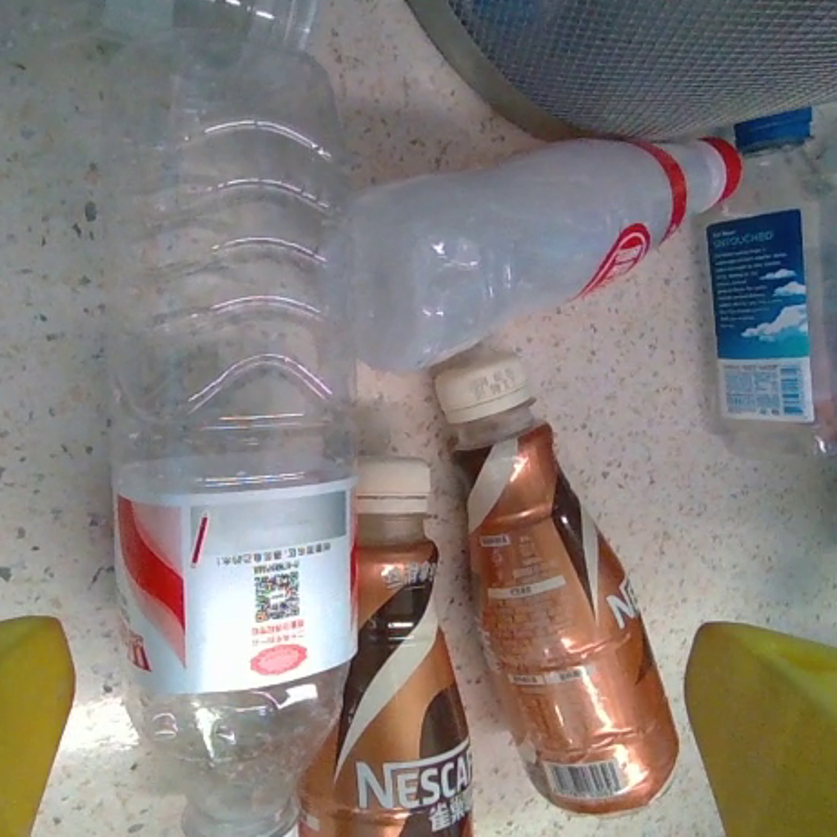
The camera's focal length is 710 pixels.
<question>Considering only the image, should the red cap at (734, 173) be slid left or right to align with the gripper?
A) left
B) right</question>
<answer>A</answer>
<question>If the gripper's fingertips can travel only 20 cm, is the blue-labelled bottle out of reach?
A) No
B) Yes</question>
<answer>B</answer>
<question>Which vertical direction in the frame moves the gripper toward the red cap at (734, 173)?
A) up
B) down</question>
<answer>A</answer>
